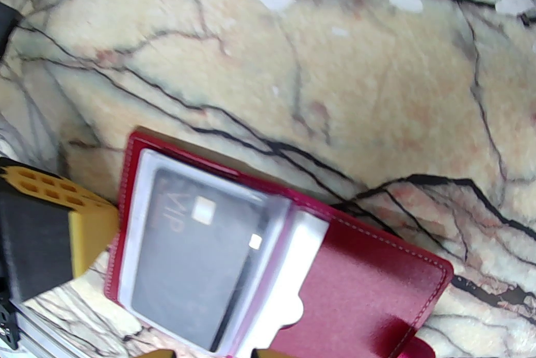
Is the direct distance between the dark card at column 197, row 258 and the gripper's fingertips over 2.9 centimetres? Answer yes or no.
Yes
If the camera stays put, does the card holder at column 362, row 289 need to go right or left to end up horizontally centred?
Left
